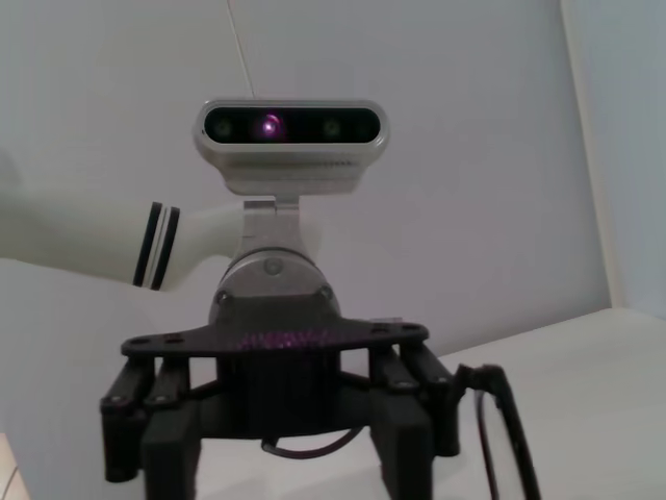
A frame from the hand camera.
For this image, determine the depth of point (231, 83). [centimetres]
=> 66.2 centimetres
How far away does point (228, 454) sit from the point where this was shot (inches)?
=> 24.0 inches
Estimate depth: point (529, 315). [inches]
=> 30.0 inches
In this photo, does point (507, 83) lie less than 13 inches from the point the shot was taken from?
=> No
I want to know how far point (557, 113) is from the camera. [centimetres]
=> 72.7 centimetres
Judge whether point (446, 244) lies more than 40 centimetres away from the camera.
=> Yes
